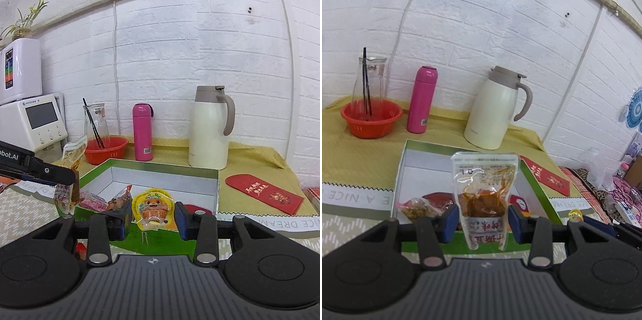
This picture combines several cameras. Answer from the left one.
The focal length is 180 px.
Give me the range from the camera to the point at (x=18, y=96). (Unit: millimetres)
556 mm.
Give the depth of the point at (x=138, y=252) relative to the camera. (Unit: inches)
10.3 in.
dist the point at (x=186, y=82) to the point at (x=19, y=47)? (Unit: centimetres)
70.6 cm.
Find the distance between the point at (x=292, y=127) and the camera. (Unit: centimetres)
53.3 cm.
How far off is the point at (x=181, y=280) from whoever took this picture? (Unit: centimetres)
4.5 cm.
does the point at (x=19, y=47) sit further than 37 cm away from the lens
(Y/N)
Y.
